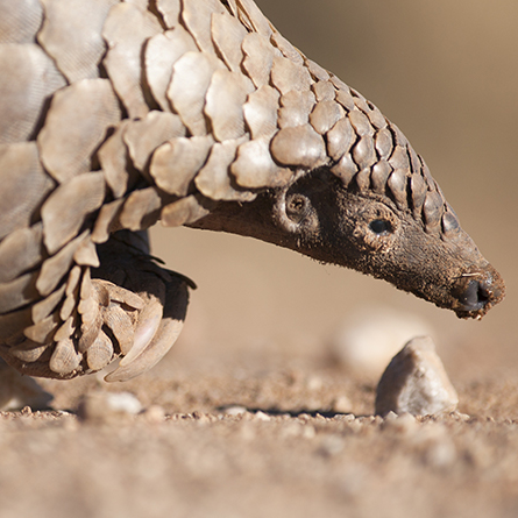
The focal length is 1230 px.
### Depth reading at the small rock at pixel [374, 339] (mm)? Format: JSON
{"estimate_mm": 543}

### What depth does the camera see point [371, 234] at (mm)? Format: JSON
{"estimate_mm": 345}

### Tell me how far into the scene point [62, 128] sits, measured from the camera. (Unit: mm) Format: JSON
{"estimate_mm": 300}

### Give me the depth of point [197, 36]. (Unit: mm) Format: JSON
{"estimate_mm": 316}

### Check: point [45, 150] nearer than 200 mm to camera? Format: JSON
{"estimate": false}

